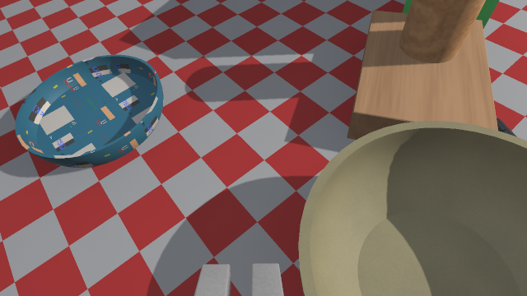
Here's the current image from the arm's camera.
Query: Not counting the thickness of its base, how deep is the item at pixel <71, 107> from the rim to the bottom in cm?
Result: 1.4
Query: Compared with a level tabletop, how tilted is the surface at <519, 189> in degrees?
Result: 64
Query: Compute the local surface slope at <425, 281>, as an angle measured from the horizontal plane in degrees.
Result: 0
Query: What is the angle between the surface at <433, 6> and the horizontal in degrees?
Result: 90
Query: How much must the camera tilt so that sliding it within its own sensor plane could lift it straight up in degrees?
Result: 54
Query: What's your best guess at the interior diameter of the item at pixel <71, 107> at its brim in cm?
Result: 9.4
